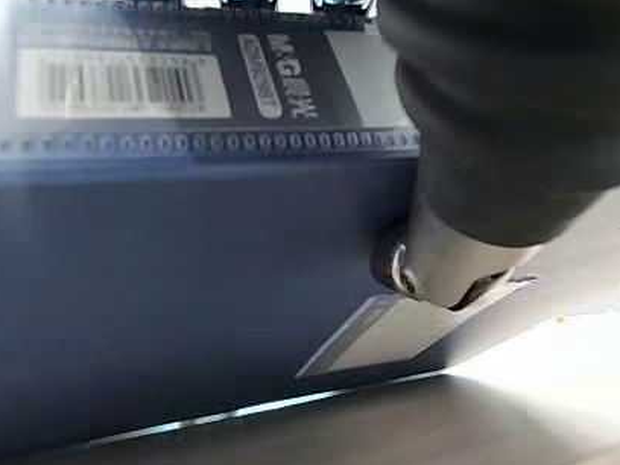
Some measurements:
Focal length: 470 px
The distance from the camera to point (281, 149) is 3.2 in.
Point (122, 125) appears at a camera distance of 2.8 in.
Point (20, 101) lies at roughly 2.7 in from the camera.
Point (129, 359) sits 5.1 in from the camera.
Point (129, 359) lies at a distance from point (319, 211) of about 2.9 in.
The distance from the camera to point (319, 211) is 3.8 in.
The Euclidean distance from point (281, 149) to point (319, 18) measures 1.5 in.
